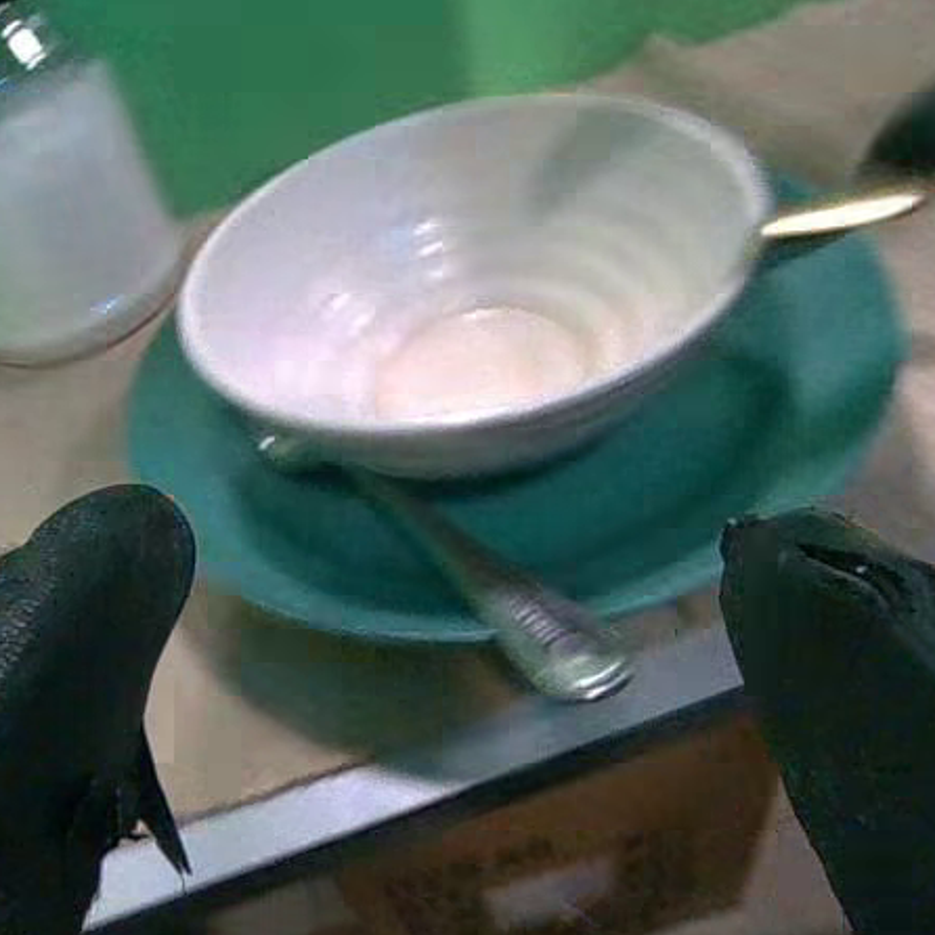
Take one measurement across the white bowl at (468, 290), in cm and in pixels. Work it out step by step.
Physical size ≈ 14.5 cm
Edge pixels: (188, 360), (766, 216)
Size in pixels = √((766 − 188)² + (360 − 216)²) = 596 px
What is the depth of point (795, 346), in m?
0.23
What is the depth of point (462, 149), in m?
0.27
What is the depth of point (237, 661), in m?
0.23
